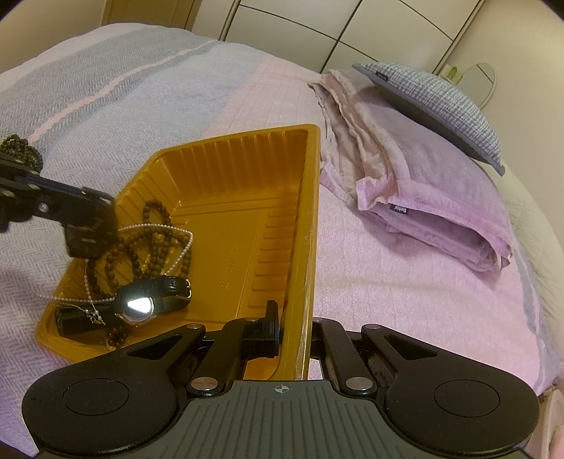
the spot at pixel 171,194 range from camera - 282mm
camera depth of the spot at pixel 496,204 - 429mm
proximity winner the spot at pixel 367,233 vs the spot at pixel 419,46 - The spot at pixel 367,233
